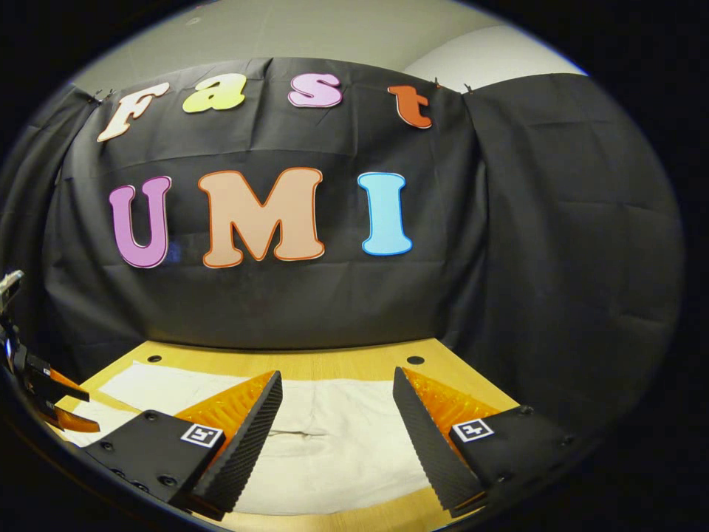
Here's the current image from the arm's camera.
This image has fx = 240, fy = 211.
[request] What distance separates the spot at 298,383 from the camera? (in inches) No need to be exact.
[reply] Maybe 20 in.
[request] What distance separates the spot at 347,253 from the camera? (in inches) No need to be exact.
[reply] Maybe 27 in.
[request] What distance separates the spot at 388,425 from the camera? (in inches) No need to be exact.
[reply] Maybe 14 in.
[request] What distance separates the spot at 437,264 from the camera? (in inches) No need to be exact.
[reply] Maybe 29 in.
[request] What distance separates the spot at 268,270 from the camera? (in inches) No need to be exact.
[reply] Maybe 25 in.
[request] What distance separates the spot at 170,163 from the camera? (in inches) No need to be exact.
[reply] Maybe 19 in.
